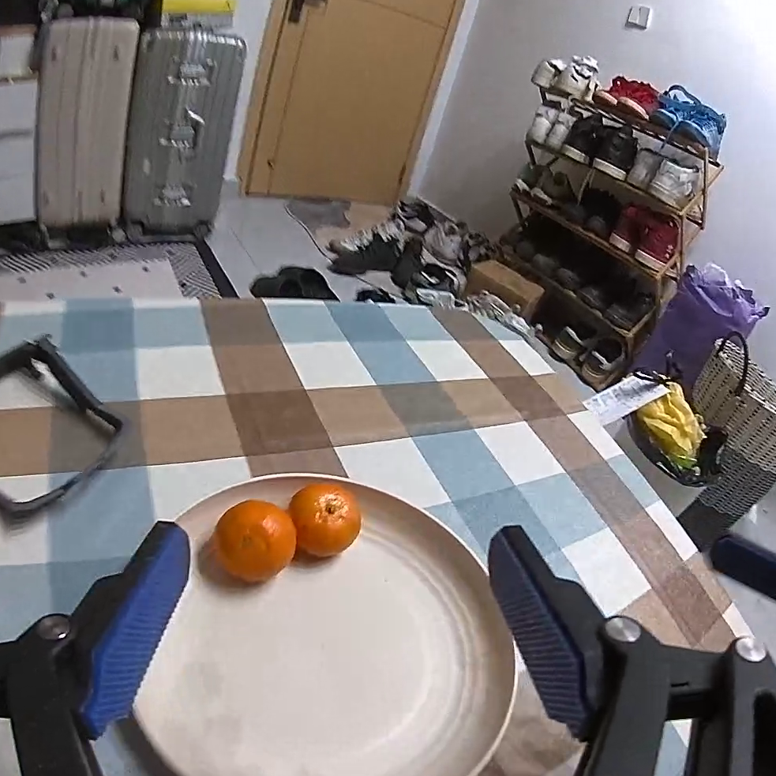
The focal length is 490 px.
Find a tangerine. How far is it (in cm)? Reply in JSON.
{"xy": [253, 533], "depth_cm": 22.8}
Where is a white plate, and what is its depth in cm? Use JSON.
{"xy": [335, 697], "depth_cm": 20.3}
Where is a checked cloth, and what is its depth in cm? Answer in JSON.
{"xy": [436, 408], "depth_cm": 40.8}
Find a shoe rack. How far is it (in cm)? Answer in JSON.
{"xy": [581, 177], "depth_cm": 142.5}
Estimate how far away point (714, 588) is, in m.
0.307
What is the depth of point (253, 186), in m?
2.073
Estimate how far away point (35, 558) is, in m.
0.216
